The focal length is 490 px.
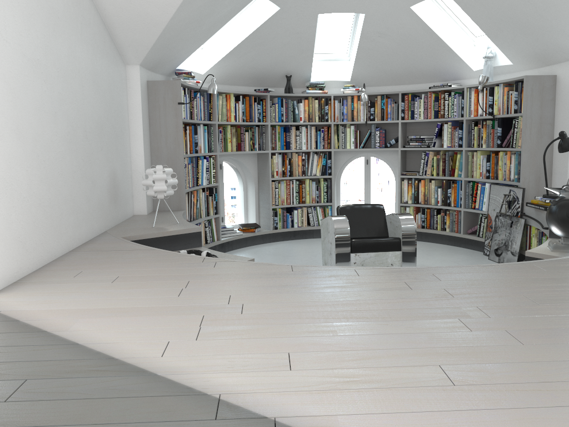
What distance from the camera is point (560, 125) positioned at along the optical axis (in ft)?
17.1

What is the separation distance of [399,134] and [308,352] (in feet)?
18.1

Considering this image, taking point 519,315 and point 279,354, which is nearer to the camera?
point 279,354

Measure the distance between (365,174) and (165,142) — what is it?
11.0 feet

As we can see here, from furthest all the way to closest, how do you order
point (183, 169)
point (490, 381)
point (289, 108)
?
point (289, 108) → point (183, 169) → point (490, 381)

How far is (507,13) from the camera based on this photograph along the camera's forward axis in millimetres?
4877

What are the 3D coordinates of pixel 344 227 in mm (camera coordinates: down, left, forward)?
(274, -577, 4754)

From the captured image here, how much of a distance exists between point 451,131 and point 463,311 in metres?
4.80

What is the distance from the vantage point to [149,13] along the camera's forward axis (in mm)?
4076

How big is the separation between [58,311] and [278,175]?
4898 mm

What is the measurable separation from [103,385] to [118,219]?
3137mm

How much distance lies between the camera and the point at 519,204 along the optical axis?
5.36m

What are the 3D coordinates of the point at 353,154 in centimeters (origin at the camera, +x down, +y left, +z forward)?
(-65, -102, 734)

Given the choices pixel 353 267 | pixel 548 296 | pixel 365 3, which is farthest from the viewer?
pixel 365 3

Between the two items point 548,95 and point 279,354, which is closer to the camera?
point 279,354

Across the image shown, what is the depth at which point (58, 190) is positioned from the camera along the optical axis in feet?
10.4

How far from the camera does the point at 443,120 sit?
6519 mm

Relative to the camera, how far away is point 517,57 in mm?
5571

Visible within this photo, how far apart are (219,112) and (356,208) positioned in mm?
2154

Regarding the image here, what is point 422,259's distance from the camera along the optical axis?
5756 mm

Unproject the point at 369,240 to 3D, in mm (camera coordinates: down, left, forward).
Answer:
(407, -826, 4800)

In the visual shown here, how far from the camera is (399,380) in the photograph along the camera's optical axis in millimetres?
1470

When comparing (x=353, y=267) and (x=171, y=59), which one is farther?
(x=171, y=59)
